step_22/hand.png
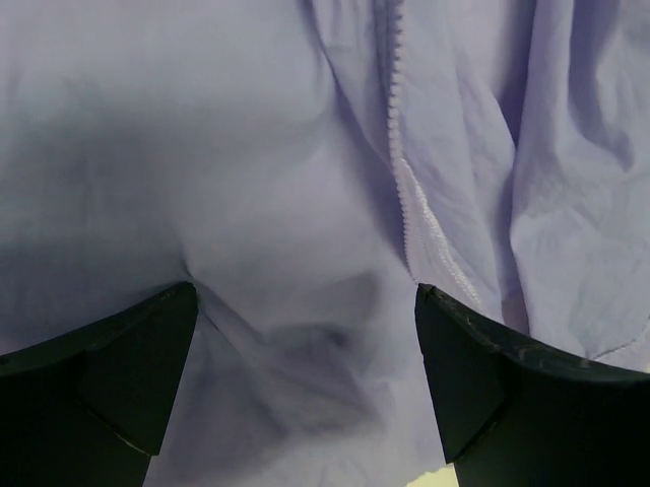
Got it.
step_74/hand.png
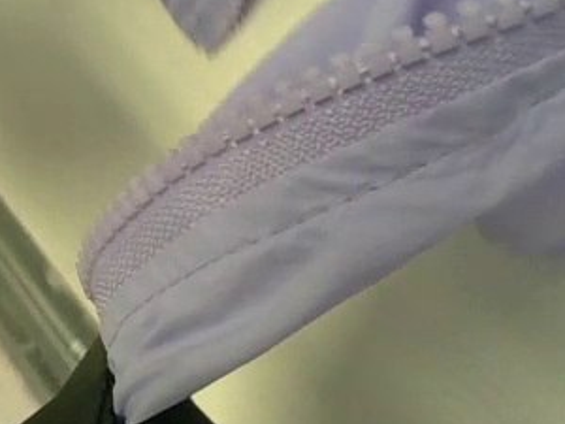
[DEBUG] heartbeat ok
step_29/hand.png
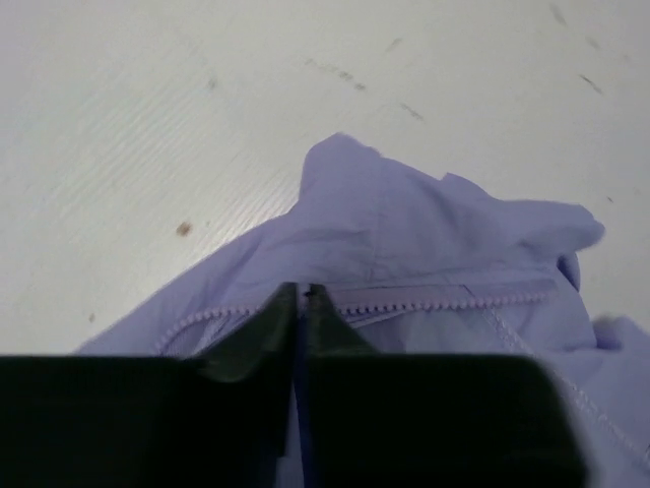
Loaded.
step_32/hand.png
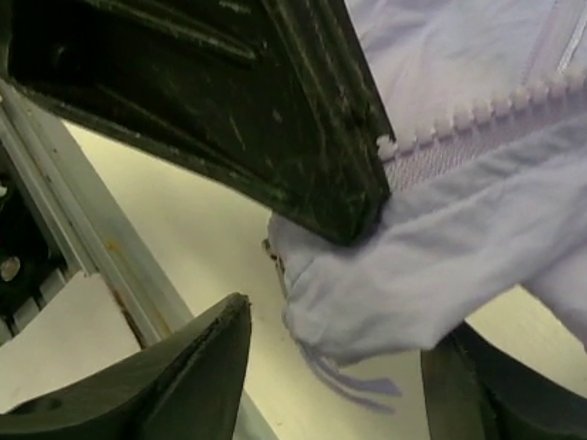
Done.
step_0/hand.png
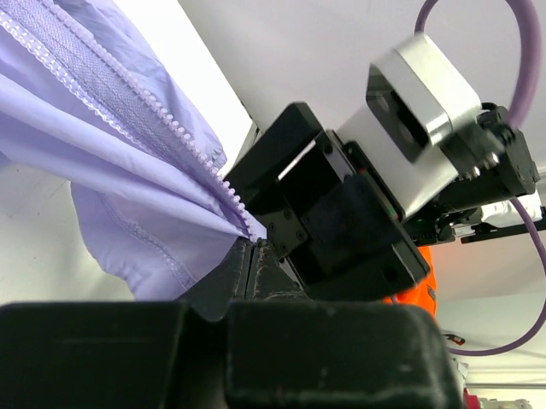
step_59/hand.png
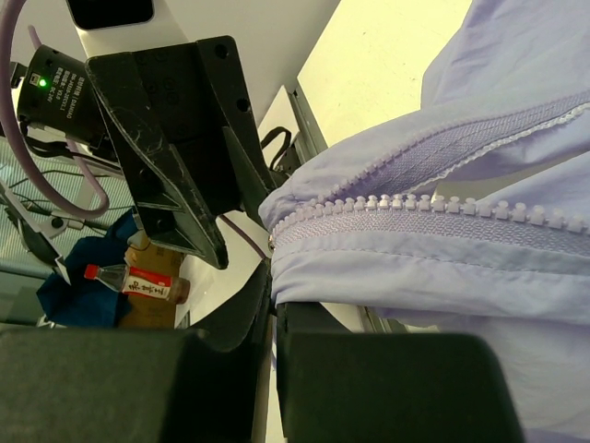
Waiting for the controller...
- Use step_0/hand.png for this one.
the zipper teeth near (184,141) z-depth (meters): 0.134
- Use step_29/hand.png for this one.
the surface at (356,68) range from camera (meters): 0.200
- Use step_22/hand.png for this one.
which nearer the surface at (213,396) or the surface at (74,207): surface at (74,207)
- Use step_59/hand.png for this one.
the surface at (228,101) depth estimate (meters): 0.194
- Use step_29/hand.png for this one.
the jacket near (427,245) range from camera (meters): 0.173
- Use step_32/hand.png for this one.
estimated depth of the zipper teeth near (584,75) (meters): 0.091
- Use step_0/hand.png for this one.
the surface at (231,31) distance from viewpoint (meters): 0.574
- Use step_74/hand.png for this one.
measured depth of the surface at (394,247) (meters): 0.112
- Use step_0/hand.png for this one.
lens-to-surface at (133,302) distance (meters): 0.034
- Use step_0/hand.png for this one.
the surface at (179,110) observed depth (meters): 0.398
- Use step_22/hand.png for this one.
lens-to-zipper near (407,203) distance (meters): 0.161
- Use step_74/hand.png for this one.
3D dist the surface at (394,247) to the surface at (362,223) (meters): 0.006
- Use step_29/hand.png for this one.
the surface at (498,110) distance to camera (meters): 0.204
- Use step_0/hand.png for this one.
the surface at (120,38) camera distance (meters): 0.337
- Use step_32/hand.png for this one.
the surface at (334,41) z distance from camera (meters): 0.100
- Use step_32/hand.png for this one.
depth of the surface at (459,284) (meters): 0.096
